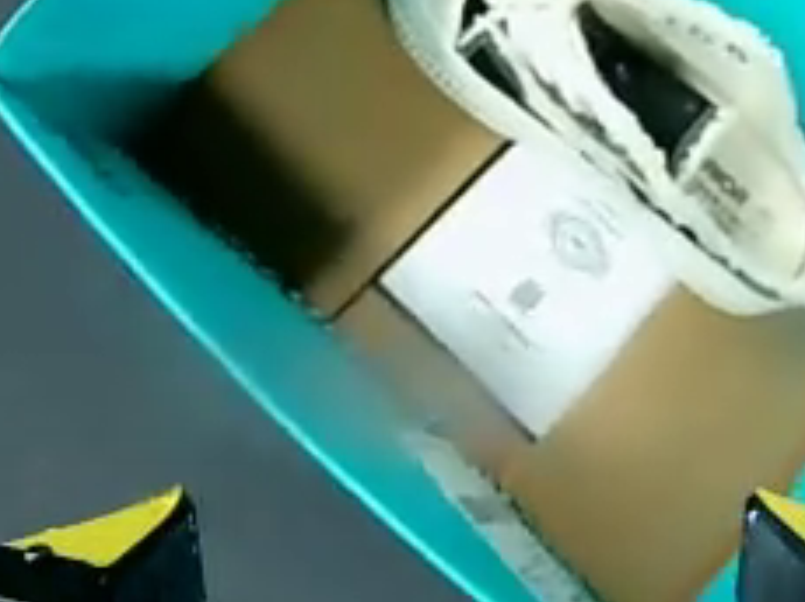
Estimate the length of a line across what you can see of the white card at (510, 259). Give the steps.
Real size ≈ 11.1 cm
Edge pixels: (456, 206), (610, 359)
Size in pixels = √((610 - 456)² + (359 - 206)²) = 217 px
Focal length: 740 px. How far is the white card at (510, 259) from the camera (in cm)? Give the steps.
Depth = focal length · real size / size in pixels = 740 · 11.1 / 217 = 37.9 cm
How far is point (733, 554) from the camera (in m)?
0.37
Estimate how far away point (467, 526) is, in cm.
25.0
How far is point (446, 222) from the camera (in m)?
0.37
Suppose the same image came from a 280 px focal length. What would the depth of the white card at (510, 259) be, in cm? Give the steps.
Depth = focal length · real size / size in pixels = 280 · 11.1 / 217 = 14.3 cm
